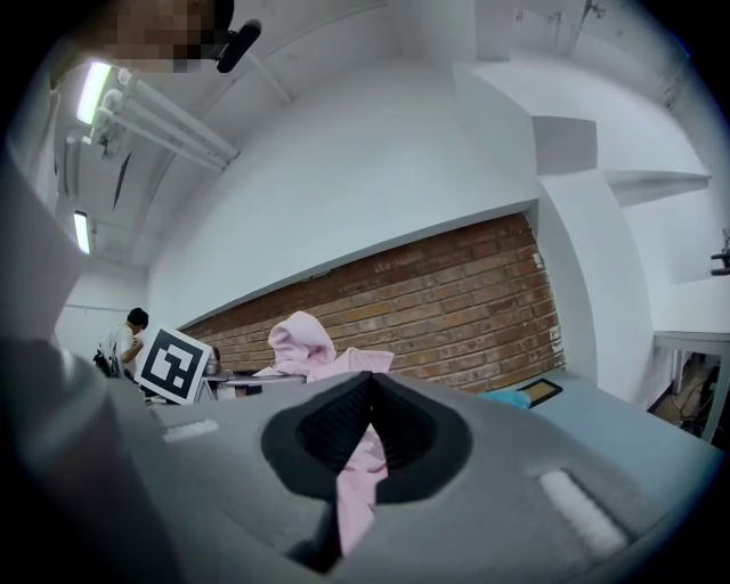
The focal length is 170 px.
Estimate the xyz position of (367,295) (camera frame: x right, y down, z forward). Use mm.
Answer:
(-5, 36, 749)

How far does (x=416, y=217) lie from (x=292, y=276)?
575 mm

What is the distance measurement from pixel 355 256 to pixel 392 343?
0.392 metres

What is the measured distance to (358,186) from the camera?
0.667 metres

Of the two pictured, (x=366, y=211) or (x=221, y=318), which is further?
(x=221, y=318)

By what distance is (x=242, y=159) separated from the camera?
1070 millimetres

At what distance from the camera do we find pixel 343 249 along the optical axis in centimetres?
65.3

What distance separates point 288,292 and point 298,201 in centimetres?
47.8

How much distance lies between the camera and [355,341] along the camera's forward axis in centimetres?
74.5

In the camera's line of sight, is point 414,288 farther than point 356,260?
No

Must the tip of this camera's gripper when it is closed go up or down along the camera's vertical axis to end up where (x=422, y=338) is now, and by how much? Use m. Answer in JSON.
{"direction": "down", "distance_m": 0.149}

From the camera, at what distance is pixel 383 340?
2.321 feet

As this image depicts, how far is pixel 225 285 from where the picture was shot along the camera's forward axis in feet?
2.942

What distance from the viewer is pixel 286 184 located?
2.675 ft

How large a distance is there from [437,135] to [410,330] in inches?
33.89

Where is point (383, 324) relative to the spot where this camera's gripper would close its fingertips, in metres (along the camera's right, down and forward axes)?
(0.069, 0.102, 0.608)

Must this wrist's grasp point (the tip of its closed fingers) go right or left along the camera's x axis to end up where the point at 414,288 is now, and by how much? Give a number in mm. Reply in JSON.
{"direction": "right", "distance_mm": 193}

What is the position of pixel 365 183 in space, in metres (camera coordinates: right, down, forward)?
(-0.015, -0.439, 0.659)

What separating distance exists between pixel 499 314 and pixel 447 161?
636mm

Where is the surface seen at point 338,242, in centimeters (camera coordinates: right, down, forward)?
(-12.2, -18.0, 66.5)

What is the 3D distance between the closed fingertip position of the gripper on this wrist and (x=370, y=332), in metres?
0.638

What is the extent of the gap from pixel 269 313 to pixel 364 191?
0.822 m

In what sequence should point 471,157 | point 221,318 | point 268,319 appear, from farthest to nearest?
point 221,318 > point 268,319 > point 471,157

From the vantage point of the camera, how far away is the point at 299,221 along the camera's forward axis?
29.31 inches

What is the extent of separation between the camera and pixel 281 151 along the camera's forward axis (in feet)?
2.929

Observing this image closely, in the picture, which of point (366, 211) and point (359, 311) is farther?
point (359, 311)

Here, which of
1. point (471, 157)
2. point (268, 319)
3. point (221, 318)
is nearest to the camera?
point (471, 157)
